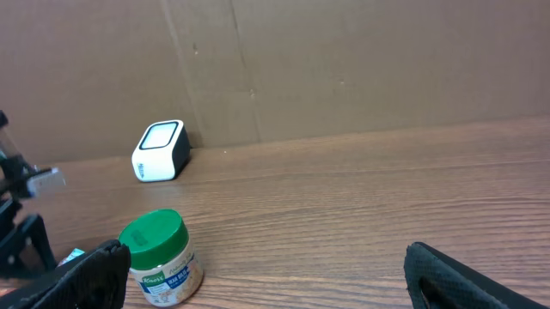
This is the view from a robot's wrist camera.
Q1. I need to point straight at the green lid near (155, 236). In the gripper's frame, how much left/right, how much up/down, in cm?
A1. Left by 11.8 centimetres, then down by 12.0 centimetres.

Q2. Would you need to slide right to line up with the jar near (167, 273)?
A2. Nope.

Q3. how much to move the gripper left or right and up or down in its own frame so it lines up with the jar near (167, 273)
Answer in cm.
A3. Left by 10.6 centimetres, then down by 15.2 centimetres.

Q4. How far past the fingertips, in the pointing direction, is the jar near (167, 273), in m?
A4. About 0.129 metres.

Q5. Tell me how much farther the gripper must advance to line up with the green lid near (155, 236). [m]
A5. About 0.146 metres.

